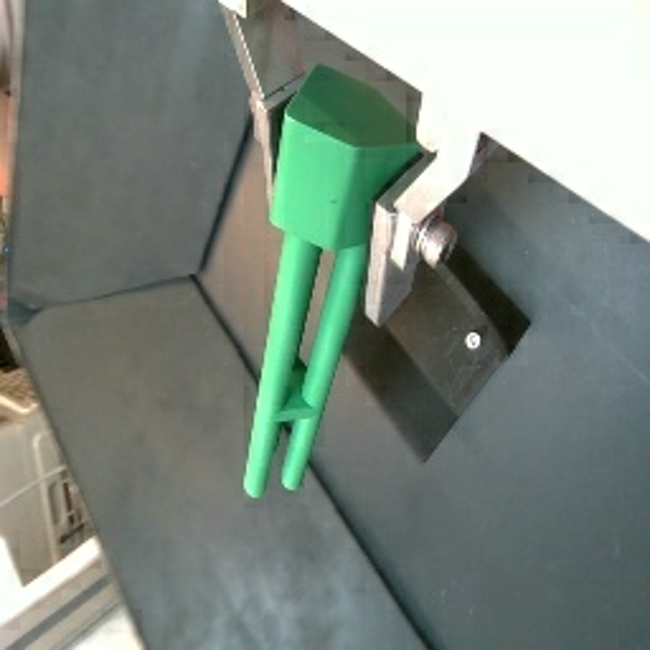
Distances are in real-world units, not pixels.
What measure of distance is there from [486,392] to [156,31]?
0.37m

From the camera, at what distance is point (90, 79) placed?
37.7cm

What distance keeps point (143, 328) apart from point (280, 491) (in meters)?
0.22

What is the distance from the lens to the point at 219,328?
1.530ft

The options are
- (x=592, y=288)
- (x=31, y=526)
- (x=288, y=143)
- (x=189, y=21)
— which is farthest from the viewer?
(x=31, y=526)

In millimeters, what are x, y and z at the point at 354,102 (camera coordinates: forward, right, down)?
(124, 11, -52)

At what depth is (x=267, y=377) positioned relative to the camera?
0.16m

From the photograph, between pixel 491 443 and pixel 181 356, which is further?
pixel 181 356

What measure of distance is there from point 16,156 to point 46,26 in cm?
11.3

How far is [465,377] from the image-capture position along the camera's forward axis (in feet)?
1.00

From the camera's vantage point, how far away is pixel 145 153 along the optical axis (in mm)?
410

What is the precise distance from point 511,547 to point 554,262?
169mm

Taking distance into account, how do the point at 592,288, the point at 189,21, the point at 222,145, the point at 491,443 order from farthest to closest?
the point at 222,145 > the point at 189,21 > the point at 491,443 > the point at 592,288

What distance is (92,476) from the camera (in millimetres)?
428

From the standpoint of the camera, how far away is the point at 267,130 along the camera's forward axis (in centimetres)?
12.7

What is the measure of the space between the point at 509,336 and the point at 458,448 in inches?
4.36

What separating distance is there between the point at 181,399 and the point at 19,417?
0.67m

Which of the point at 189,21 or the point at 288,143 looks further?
the point at 189,21

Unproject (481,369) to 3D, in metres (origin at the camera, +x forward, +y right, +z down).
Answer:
(0.298, 0.123, 0.025)

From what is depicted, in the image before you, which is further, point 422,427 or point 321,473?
point 321,473

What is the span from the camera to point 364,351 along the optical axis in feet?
1.09

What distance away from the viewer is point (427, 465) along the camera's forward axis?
342 millimetres

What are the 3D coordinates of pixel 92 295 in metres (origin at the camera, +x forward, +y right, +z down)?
(0.491, -0.281, -0.027)
